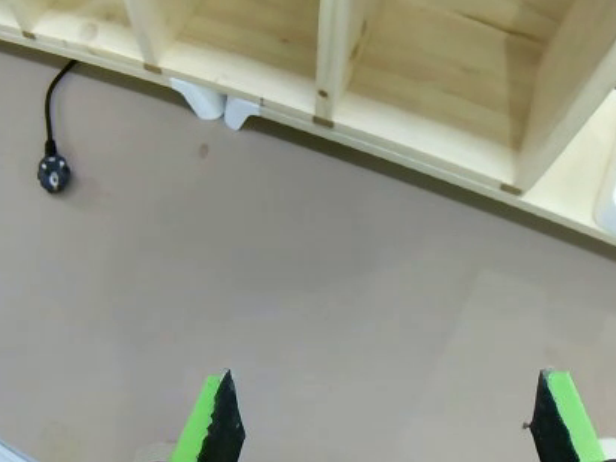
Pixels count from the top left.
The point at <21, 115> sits 22.9 inches from the camera.
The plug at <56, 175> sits 20.5 inches from the camera.
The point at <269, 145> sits 22.3 inches from the camera.
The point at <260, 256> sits 20.5 inches from the camera.
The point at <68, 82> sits 23.6 inches from the camera.
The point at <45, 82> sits 23.6 inches from the camera.
